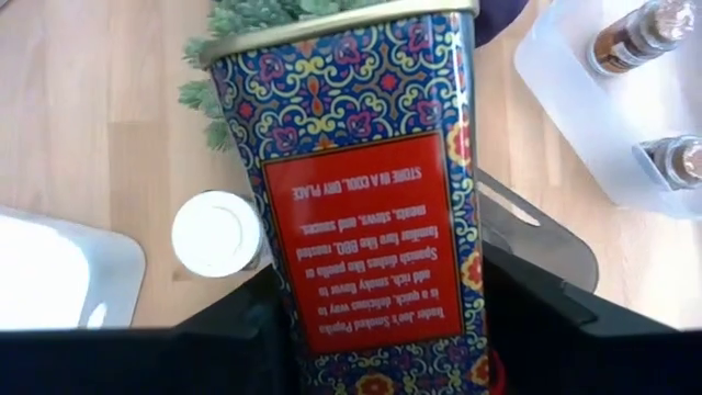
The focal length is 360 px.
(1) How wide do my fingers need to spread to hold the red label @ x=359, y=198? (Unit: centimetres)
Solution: 3.0 centimetres wide.
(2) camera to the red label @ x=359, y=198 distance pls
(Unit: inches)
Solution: It's 2.4 inches away.
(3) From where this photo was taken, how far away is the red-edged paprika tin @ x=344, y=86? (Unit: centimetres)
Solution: 5.6 centimetres.
